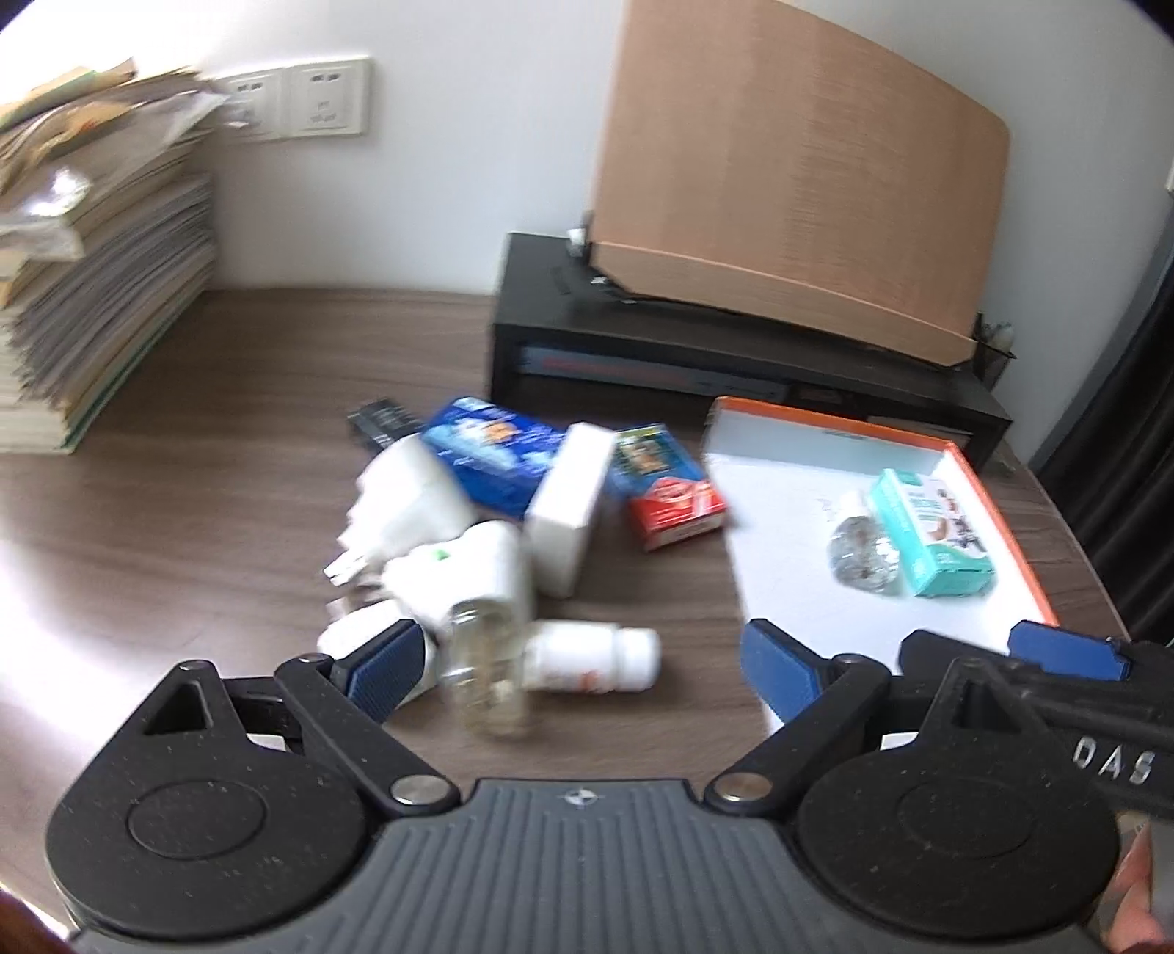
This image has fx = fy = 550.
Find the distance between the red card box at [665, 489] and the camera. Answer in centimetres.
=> about 33.7 centimetres
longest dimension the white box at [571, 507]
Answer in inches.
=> about 3.7 inches
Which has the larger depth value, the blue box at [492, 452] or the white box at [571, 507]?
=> the blue box
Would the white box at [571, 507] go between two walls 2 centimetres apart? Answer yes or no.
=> no
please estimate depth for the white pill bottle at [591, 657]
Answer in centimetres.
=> about 23.5 centimetres
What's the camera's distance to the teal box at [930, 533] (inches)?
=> about 12.9 inches
